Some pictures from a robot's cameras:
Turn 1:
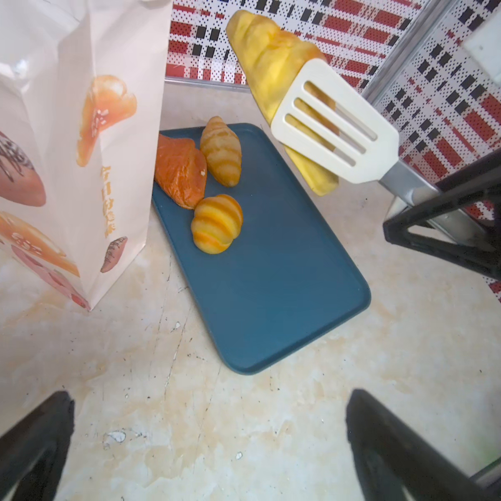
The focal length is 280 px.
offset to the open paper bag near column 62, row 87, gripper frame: 0.062 m to the left; 0.091 m up; 0.077 m forward
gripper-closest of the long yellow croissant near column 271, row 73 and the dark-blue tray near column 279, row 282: The long yellow croissant
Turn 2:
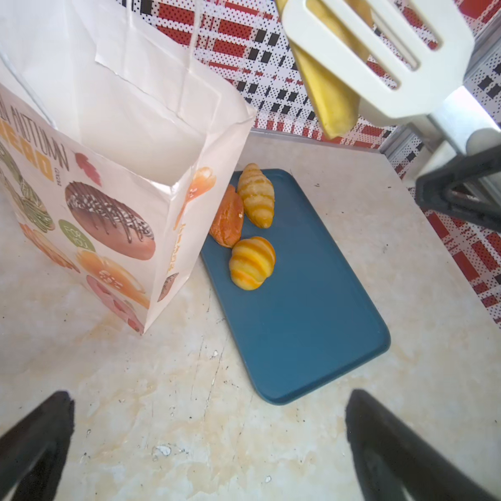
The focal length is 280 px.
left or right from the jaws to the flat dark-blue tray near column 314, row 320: Right
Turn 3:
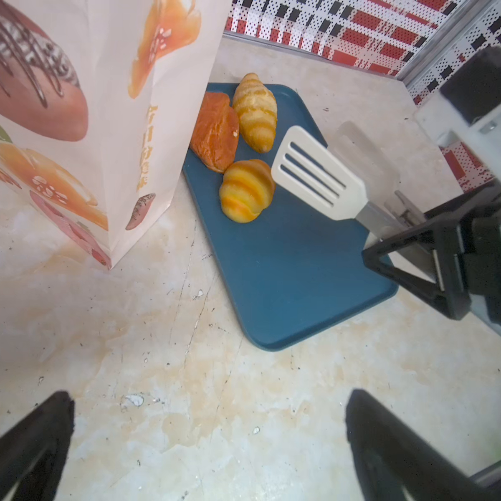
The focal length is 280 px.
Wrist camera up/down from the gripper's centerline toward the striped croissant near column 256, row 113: Up
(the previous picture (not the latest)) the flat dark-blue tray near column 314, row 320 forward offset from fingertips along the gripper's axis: 0.288 m
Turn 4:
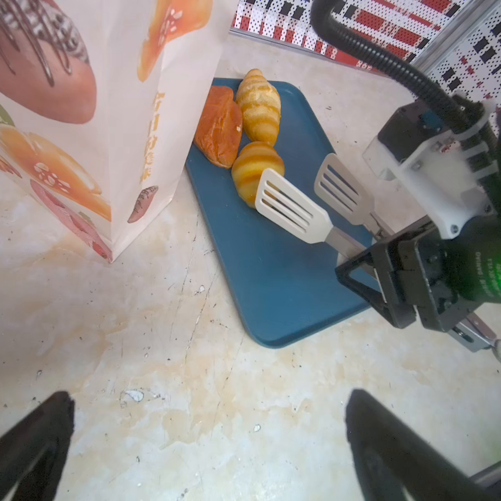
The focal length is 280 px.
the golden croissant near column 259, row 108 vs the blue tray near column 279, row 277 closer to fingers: The blue tray
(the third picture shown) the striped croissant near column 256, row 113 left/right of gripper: Right
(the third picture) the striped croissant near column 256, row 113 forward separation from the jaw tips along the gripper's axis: 0.384 m
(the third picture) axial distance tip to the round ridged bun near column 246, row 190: 0.272 m
